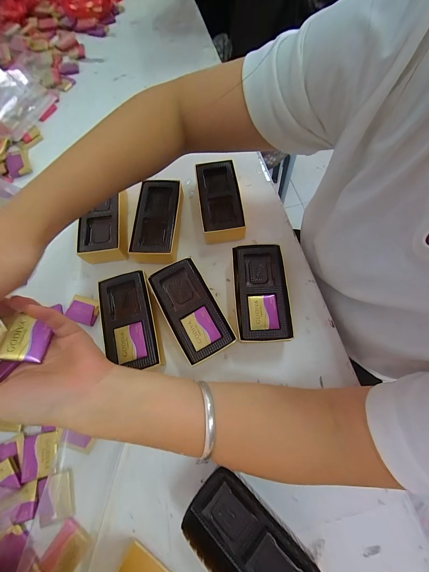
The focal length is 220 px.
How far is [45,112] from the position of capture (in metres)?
0.40

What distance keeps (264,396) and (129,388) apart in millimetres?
114

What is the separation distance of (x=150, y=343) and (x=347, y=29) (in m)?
0.30

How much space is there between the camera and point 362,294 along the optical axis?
0.793 ft

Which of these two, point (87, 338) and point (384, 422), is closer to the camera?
point (384, 422)

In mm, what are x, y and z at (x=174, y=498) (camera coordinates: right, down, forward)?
(-40, 214, 224)

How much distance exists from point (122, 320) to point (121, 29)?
661 mm

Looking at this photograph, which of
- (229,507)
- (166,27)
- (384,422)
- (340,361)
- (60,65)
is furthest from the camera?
(166,27)

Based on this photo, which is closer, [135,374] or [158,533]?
[135,374]

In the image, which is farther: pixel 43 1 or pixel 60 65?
pixel 43 1

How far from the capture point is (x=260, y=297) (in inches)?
10.02

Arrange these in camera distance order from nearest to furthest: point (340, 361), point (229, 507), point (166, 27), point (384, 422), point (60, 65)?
point (384, 422), point (229, 507), point (340, 361), point (60, 65), point (166, 27)

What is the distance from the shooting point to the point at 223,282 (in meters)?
0.29

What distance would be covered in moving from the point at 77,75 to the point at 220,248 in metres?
0.48

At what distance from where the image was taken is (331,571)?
0.658ft

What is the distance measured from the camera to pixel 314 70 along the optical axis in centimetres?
17.3

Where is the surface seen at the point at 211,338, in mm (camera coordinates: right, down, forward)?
(-3, 56, 240)

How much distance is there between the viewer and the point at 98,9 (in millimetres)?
498

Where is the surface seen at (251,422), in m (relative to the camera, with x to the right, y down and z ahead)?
(0.030, 0.110, 0.180)

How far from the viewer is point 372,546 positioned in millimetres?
207

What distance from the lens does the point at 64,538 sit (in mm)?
212

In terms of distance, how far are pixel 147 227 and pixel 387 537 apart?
0.41 meters

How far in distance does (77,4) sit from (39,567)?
0.94 meters
